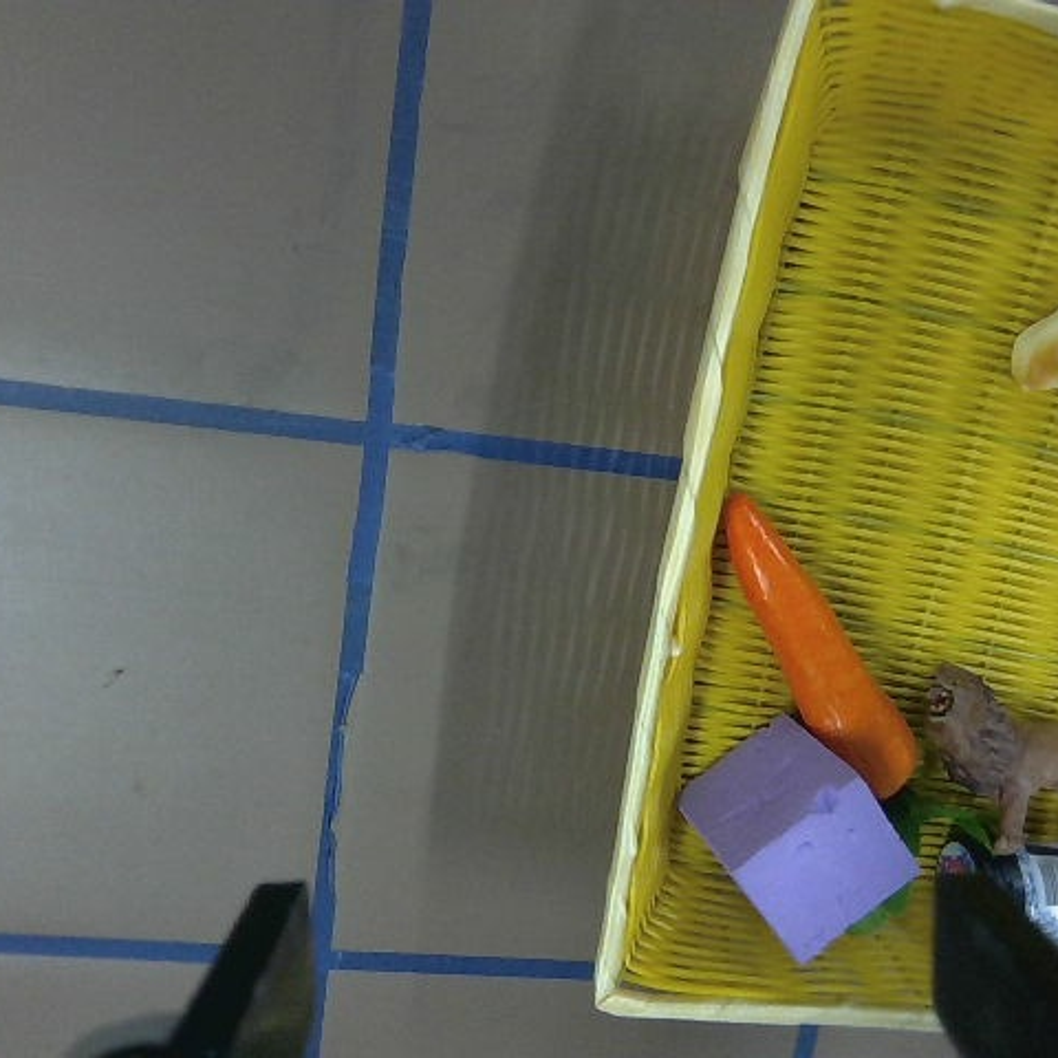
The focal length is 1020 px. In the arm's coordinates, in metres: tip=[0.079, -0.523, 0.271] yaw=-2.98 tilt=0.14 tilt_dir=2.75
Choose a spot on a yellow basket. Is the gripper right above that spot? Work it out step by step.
Yellow basket: at (959, 166)
Spot straight below the gripper: (497, 561)
Error right in the image ≈ 0.185 m
Error up in the image ≈ 0.153 m
Image right, in the arm's axes = (cos(yaw), sin(yaw)) = (cos(-2.98), sin(-2.98)) = (-0.987, -0.161)
Image up, in the arm's axes = (-sin(yaw), cos(yaw)) = (0.161, -0.987)
Move = error right * image right + error up * image up = 0.185 * (-0.987, -0.161) + 0.153 * (0.161, -0.987) = (-0.158, -0.181) m
Target = tip + move = (0.079, -0.523) + (-0.158, -0.181) = (-0.079, -0.704) m
Distance to move = sqrt((-0.158)^2 + (-0.181)^2) = 0.240 m
Lined up (within 0.02 m)? 0.240 >= 0.02, so no
